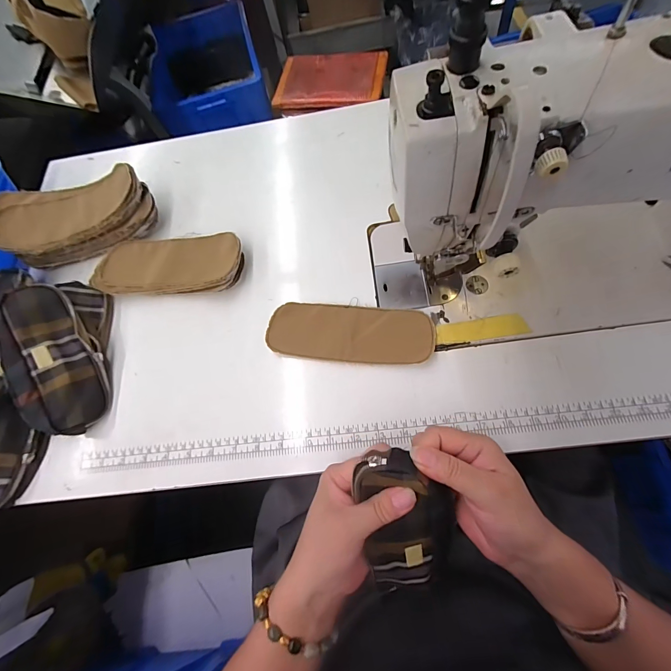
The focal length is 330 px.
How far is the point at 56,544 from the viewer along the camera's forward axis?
718 mm

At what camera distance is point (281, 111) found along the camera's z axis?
1.018 m

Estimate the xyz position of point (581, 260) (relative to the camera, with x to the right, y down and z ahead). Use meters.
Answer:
(0.283, -0.086, 0.368)

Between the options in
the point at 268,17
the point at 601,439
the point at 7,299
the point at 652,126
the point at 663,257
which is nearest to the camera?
the point at 652,126

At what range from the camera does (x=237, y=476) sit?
353 mm

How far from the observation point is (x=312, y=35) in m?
1.345

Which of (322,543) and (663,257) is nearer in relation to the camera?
(322,543)

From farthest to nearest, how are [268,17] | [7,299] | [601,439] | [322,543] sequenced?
[268,17] > [7,299] > [601,439] > [322,543]

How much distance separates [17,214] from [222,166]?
0.899 feet

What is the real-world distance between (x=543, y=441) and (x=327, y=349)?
236mm

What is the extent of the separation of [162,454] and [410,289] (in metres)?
0.335

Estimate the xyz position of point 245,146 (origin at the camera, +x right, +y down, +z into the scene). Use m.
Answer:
(-0.140, -0.296, 0.529)

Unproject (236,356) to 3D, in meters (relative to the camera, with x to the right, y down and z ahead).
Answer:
(-0.115, 0.025, 0.398)

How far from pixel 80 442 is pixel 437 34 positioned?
61.92 inches

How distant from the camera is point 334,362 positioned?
1.229ft

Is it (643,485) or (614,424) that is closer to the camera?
(614,424)

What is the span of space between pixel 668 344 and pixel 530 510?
23.4cm

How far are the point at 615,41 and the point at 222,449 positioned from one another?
0.445 meters

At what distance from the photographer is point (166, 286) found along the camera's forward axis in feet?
1.453

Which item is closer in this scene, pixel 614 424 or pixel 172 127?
pixel 614 424

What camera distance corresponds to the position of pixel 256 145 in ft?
1.721

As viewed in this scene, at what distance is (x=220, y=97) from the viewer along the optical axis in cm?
103.9

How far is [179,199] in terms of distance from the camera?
0.507 meters
